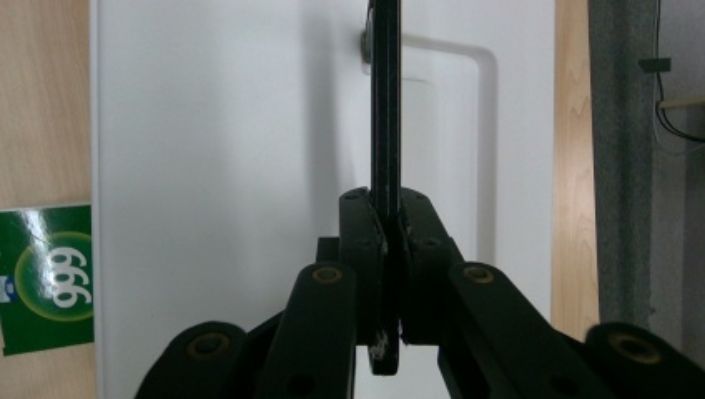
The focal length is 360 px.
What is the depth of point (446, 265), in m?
0.08
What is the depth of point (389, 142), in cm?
10.1
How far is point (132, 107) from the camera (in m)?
0.15
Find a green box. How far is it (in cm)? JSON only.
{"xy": [50, 278], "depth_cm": 21.1}
